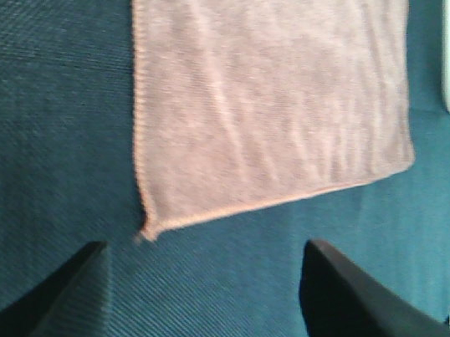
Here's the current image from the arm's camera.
**Question:** What advance is still needed to bring the fingertips level with the towel seen at x=267, y=96?
**Answer:** 150mm.

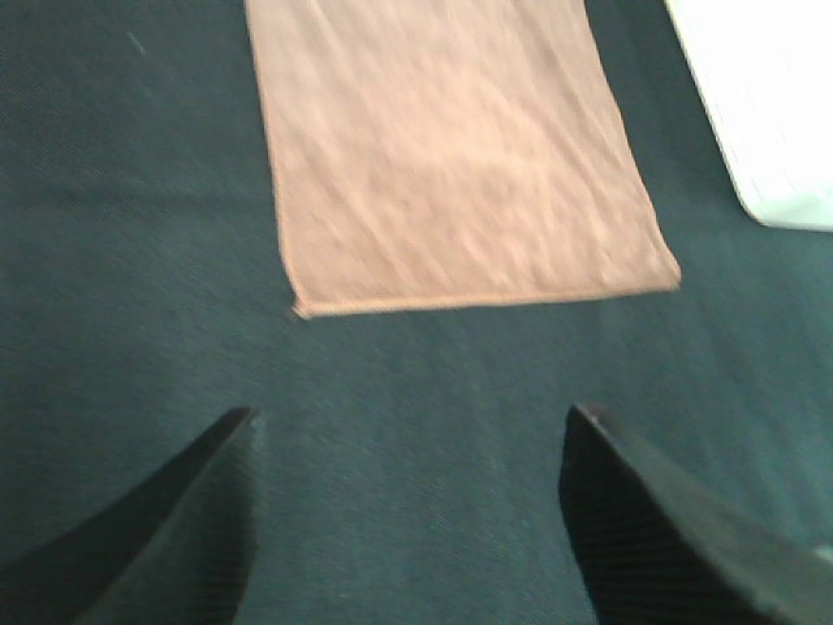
**Question:** What advance is still needed to bring the fingertips level with the towel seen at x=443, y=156?
**Answer:** 348mm.

